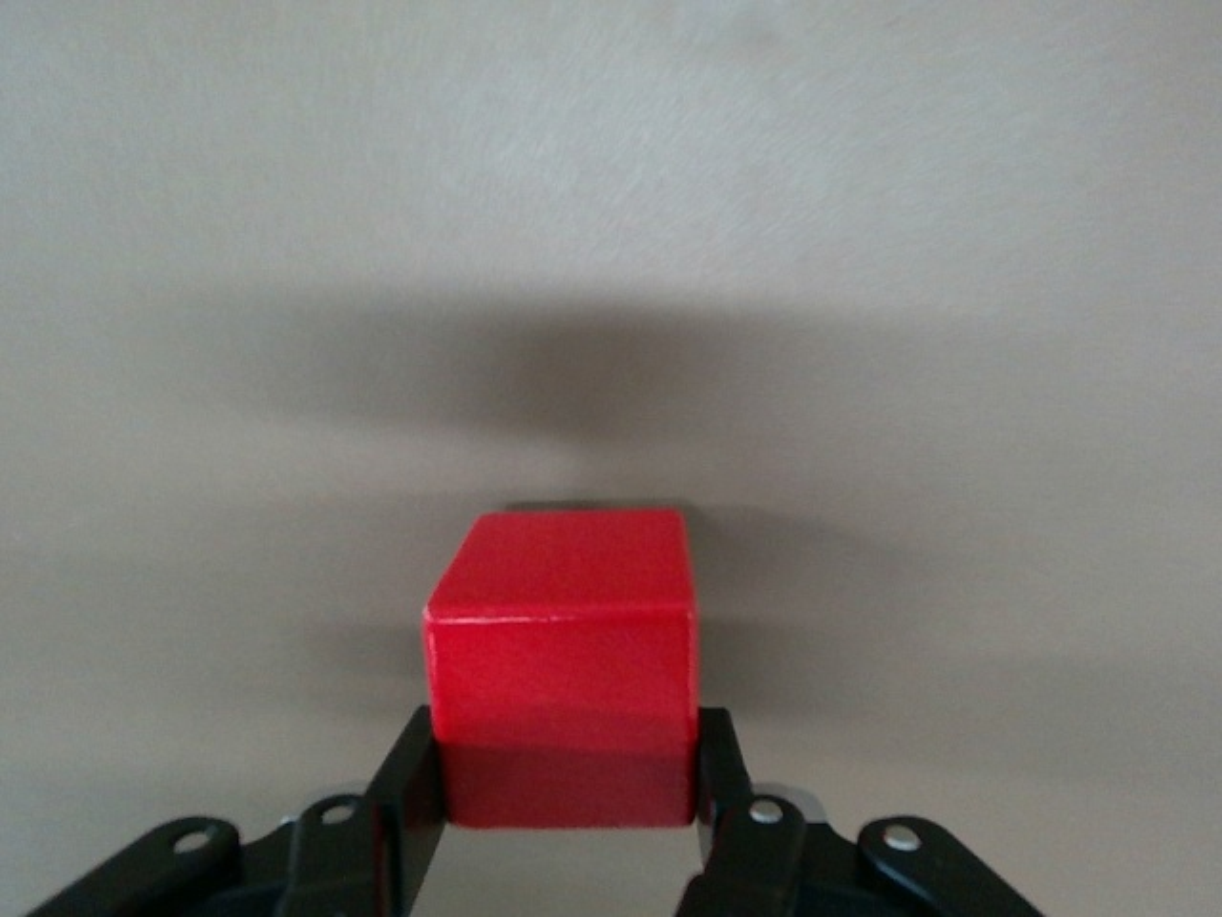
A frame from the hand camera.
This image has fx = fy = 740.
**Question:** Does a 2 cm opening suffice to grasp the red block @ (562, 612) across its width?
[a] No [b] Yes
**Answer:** [a]

